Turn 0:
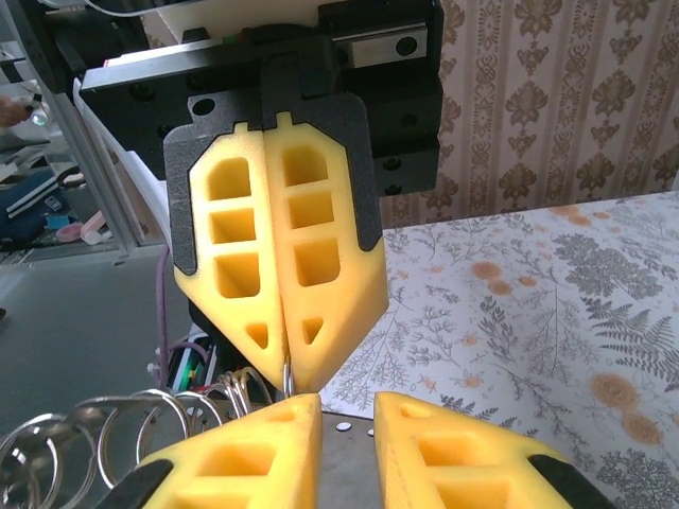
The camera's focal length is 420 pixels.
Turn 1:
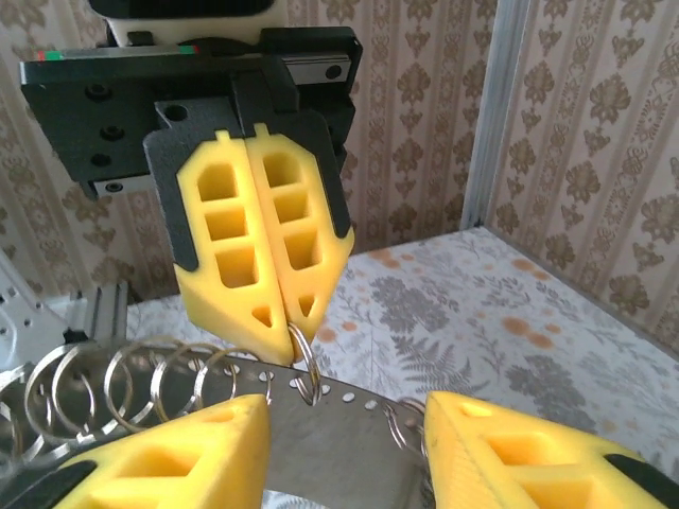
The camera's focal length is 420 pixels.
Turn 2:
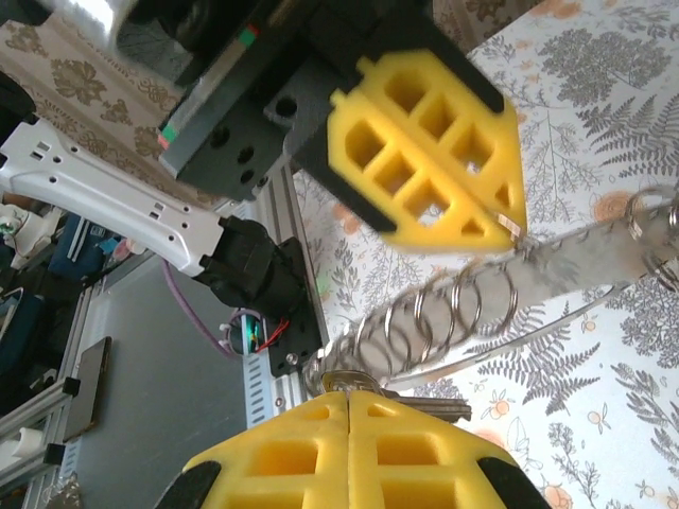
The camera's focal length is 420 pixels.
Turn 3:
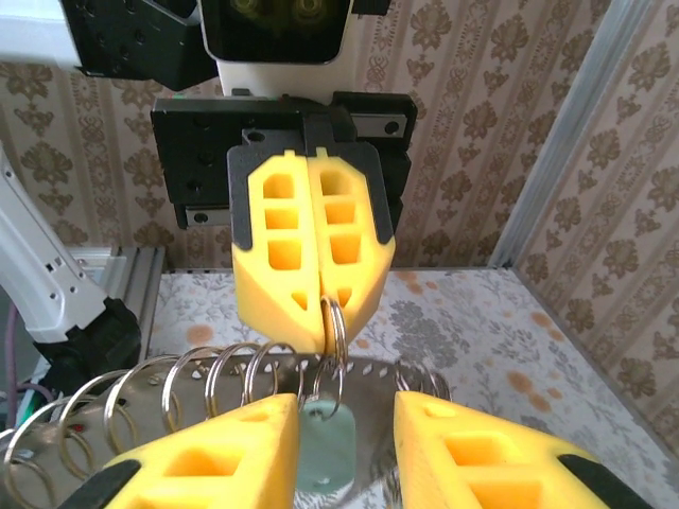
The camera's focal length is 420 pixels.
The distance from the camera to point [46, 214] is 67.6cm.
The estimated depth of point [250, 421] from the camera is 7.7cm.
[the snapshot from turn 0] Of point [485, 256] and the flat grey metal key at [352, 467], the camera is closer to the flat grey metal key at [352, 467].
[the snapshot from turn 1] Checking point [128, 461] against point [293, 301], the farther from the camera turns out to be point [293, 301].
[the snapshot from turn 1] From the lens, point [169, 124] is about 11.2cm away.
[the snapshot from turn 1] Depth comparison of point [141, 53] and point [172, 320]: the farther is point [172, 320].
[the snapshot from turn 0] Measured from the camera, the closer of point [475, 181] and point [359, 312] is point [359, 312].
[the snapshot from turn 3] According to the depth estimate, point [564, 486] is 5.6cm from the camera.
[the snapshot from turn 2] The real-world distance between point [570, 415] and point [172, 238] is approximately 38.7cm.
